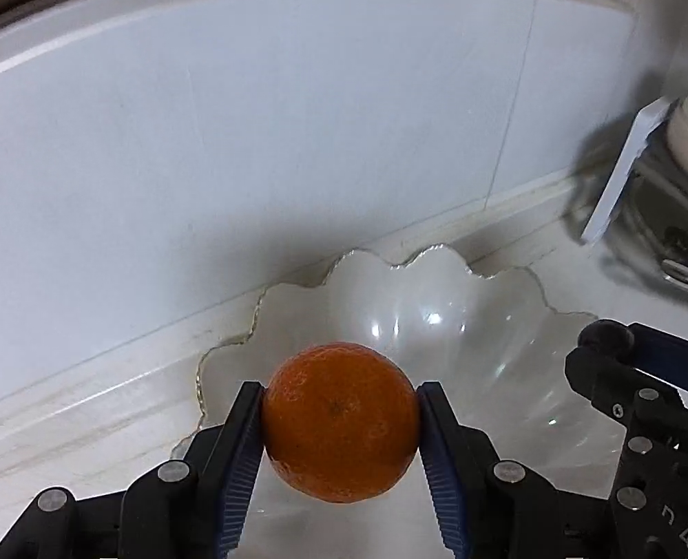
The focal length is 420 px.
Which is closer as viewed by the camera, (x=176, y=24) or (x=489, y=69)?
(x=176, y=24)

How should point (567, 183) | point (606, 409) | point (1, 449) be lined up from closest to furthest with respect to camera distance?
1. point (606, 409)
2. point (1, 449)
3. point (567, 183)

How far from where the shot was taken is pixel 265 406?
107 mm

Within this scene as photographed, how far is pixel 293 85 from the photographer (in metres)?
0.192

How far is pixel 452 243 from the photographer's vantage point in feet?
1.137

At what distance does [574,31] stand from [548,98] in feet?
0.215

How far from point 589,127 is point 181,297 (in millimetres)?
420

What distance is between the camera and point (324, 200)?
0.259 m

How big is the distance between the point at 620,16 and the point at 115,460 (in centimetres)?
56.5

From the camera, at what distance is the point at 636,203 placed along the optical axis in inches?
16.74

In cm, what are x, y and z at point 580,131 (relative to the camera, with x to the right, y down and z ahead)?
(24.4, -15.3, 37.1)

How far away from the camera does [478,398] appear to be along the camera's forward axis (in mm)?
286

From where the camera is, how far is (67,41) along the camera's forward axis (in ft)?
0.394

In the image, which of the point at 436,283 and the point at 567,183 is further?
the point at 567,183

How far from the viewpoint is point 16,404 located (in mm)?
216

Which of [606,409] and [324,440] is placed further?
[606,409]

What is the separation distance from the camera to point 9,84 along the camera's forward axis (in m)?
0.115

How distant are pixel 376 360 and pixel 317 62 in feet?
0.499

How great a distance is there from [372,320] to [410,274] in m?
0.042

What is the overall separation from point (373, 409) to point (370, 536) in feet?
0.577

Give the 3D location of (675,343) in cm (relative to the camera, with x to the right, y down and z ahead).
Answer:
(13.0, 2.5, 12.7)

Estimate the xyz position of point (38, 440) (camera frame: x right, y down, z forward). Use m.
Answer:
(-0.221, 0.116, 0.232)

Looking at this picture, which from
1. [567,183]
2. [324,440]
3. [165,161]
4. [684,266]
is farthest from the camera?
[567,183]
